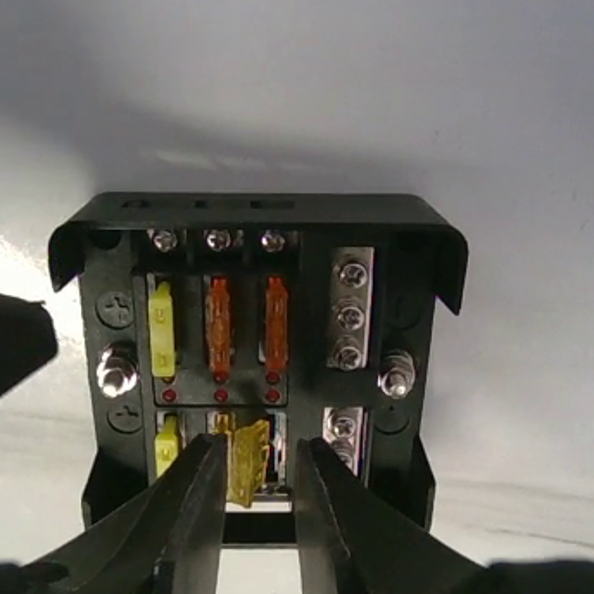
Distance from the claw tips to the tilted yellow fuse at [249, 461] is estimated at 15 mm.
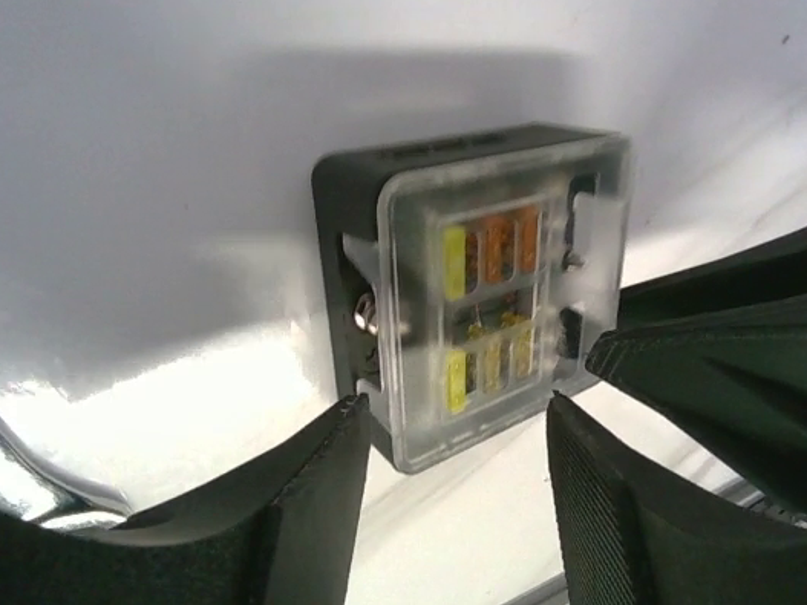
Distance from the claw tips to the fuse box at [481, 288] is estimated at 37 mm.
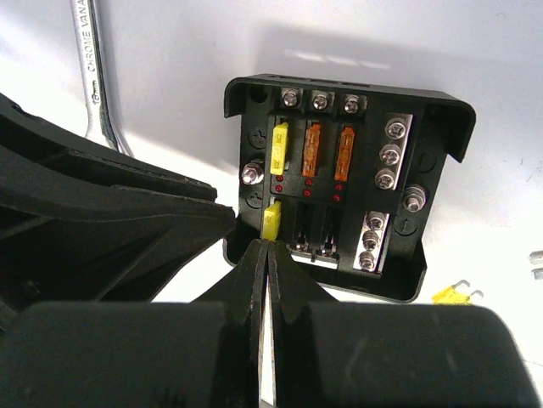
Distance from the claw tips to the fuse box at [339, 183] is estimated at 45 mm.
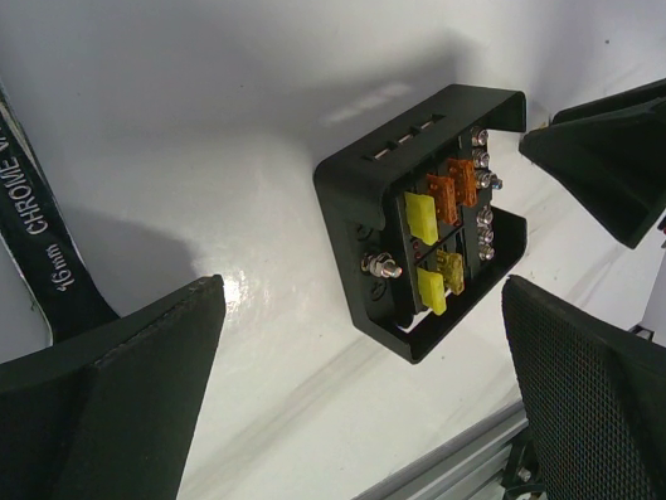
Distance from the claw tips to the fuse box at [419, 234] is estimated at 42 mm.
